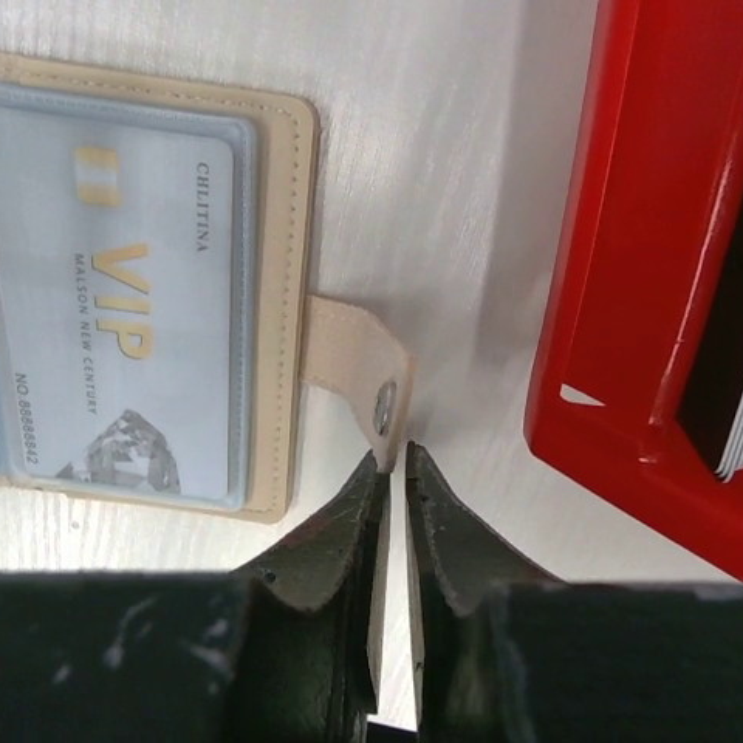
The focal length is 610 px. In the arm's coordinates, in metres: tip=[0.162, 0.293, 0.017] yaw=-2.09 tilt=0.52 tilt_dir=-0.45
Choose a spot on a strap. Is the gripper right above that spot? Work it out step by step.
Strap: at (356, 359)
Going straight down, the gripper lands at: (399, 449)
Offset right in the picture ~ -0.009 m
Offset up in the picture ~ 0.025 m
Picture right, in the arm's axes = (cos(yaw), sin(yaw)) = (cos(-2.09), sin(-2.09)) = (-0.496, -0.868)
Picture up, in the arm's axes = (-sin(yaw), cos(yaw)) = (0.868, -0.496)
Move = offset right * picture right + offset up * picture up = -0.009 * (-0.496, -0.868) + 0.025 * (0.868, -0.496) = (0.026, -0.005) m
Goal = tip + move = (0.162, 0.293) + (0.026, -0.005) = (0.188, 0.288) m
Length of the move = sqrt(0.026**2 + (-0.005)**2) = 0.026 m
Lined up (within 0.02 m)? 0.026 >= 0.02, so no
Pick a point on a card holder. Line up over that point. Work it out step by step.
Card holder: at (115, 220)
Going straight down, the gripper lands at: (399, 449)
Offset right in the picture ~ -0.061 m
Offset up in the picture ~ 0.058 m
Picture right, in the arm's axes = (cos(yaw), sin(yaw)) = (cos(-2.09), sin(-2.09)) = (-0.496, -0.868)
Picture up, in the arm's axes = (-sin(yaw), cos(yaw)) = (0.868, -0.496)
Move = offset right * picture right + offset up * picture up = -0.061 * (-0.496, -0.868) + 0.058 * (0.868, -0.496) = (0.081, 0.024) m
Goal = tip + move = (0.162, 0.293) + (0.081, 0.024) = (0.243, 0.317) m
Length of the move = sqrt(0.081**2 + 0.024**2) = 0.084 m
Lined up before moving (within 0.02 m)? 0.084 >= 0.02, so no
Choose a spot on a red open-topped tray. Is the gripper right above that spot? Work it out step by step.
Red open-topped tray: at (683, 70)
Going straight down, the gripper lands at: (399, 449)
Offset right in the picture ~ 0.044 m
Offset up in the picture ~ 0.083 m
Picture right, in the arm's axes = (cos(yaw), sin(yaw)) = (cos(-2.09), sin(-2.09)) = (-0.496, -0.868)
Picture up, in the arm's axes = (-sin(yaw), cos(yaw)) = (0.868, -0.496)
Move = offset right * picture right + offset up * picture up = 0.044 * (-0.496, -0.868) + 0.083 * (0.868, -0.496) = (0.050, -0.079) m
Goal = tip + move = (0.162, 0.293) + (0.050, -0.079) = (0.212, 0.214) m
Length of the move = sqrt(0.050**2 + (-0.079)**2) = 0.093 m
Lined up (within 0.02 m)? 0.093 >= 0.02, so no
